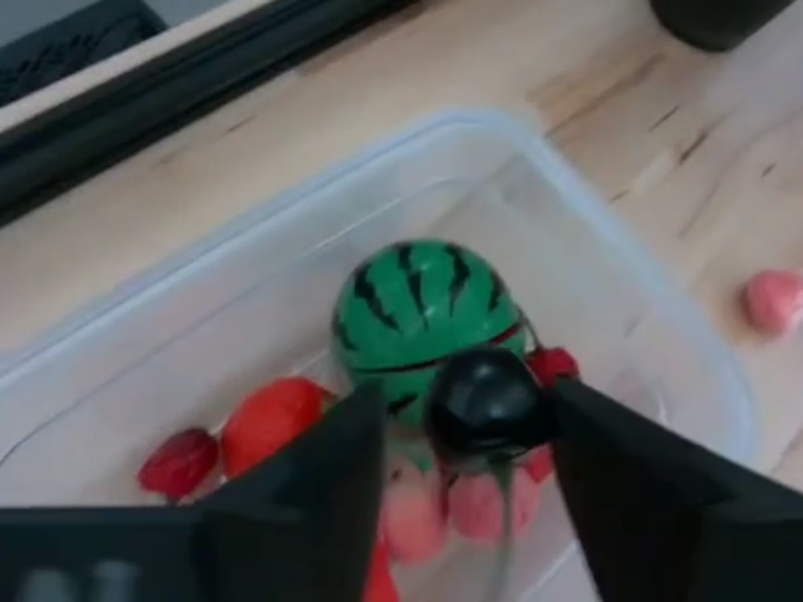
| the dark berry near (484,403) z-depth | 9.7 cm. |
